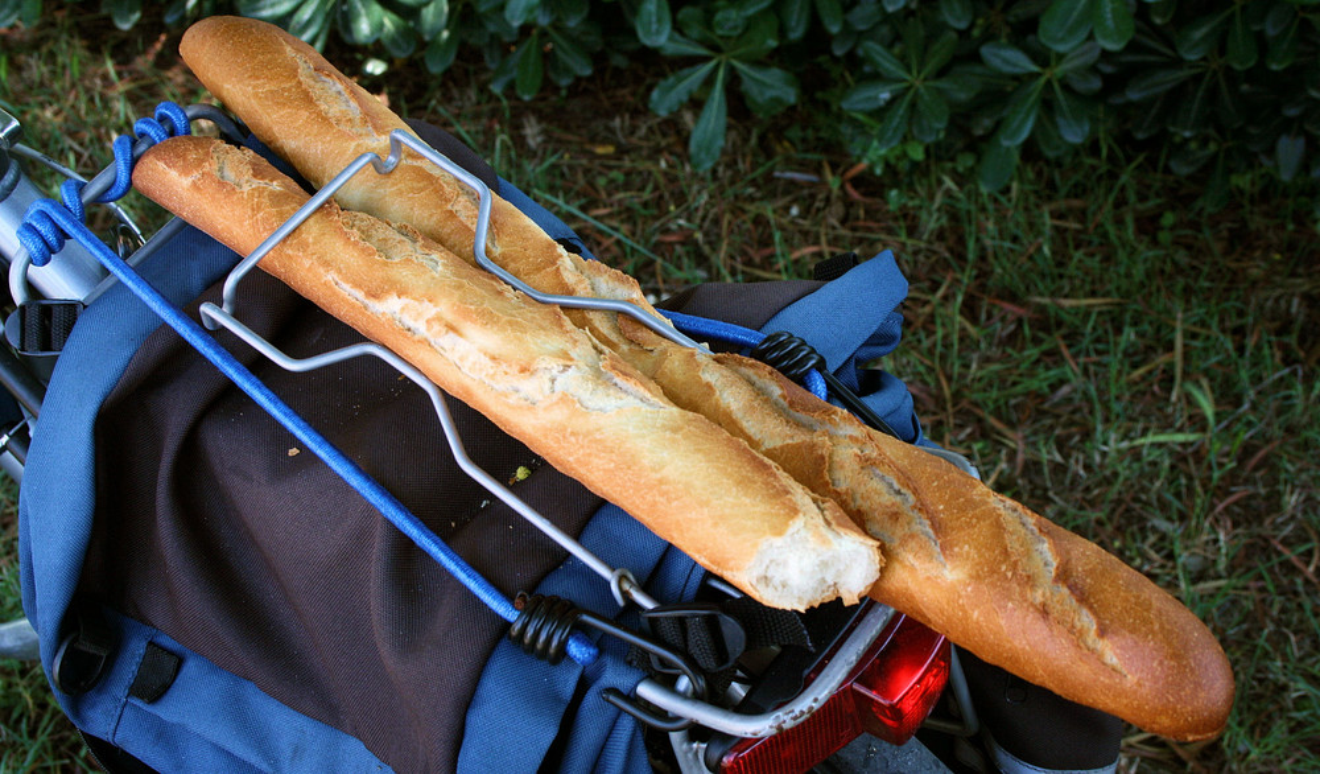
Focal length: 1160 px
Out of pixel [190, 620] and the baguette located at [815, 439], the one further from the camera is pixel [190, 620].
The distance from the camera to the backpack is 0.544 m.
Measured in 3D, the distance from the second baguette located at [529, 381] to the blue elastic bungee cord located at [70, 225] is 0.242 m.
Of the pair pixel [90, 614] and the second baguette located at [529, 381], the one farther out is pixel [90, 614].
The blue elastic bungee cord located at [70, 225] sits 0.546 m from the camera.
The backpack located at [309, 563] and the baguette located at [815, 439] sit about 0.244 m from each other.
